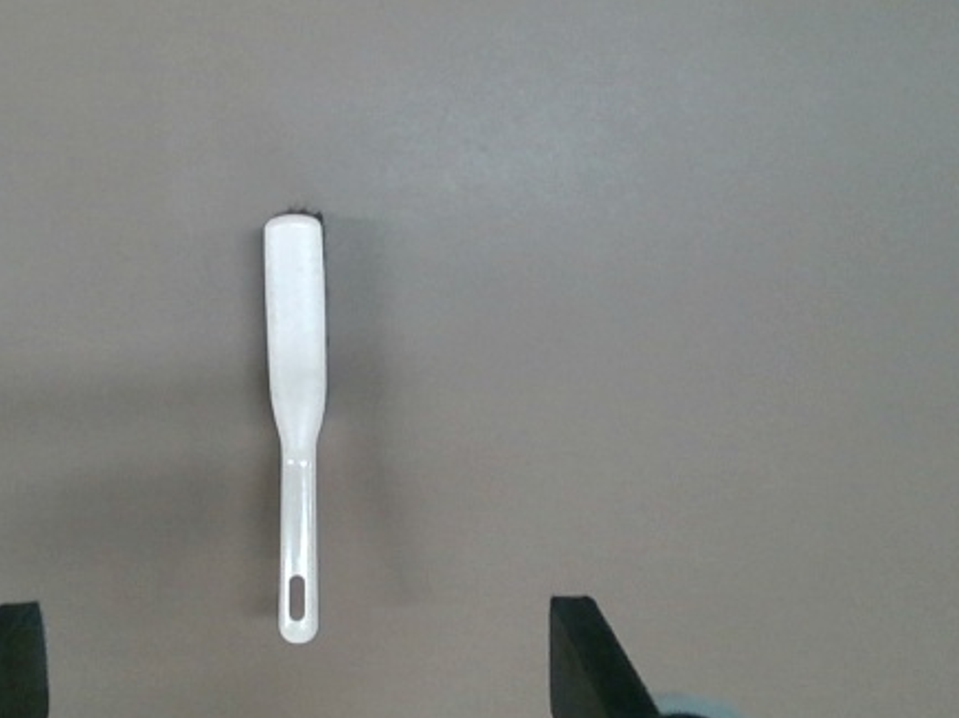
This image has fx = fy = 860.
What lateral offset do the fingertips have to make up to be aligned with the brush at pixel [297, 365]?
Answer: left: 2.4 cm
Advance the TCP 20 cm along its approach direction: would it remain short of the brush at pixel [297, 365]?
Answer: yep
